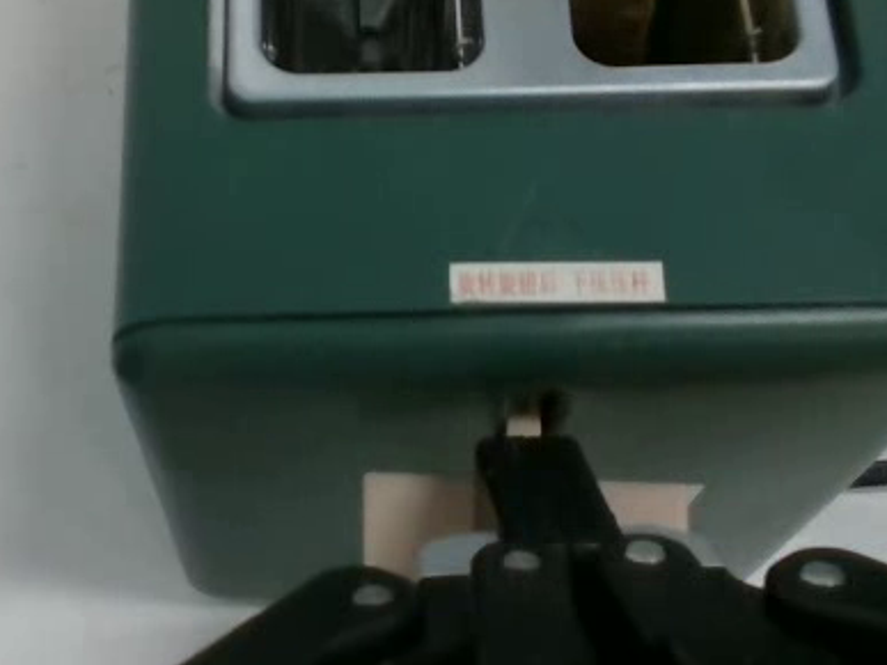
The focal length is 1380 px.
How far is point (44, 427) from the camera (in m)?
0.356
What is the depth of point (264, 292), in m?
0.196
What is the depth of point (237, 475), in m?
0.236
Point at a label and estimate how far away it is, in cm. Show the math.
Position in the image: (555, 280)
Endpoints: (450, 283), (663, 283)
Apparent size = 663 - 450 = 213 px
Physical size: about 3.0 cm
Distance from the camera = focal length * physical size / apparent size = 1380 * 3.0 / 213 = 19.4 cm
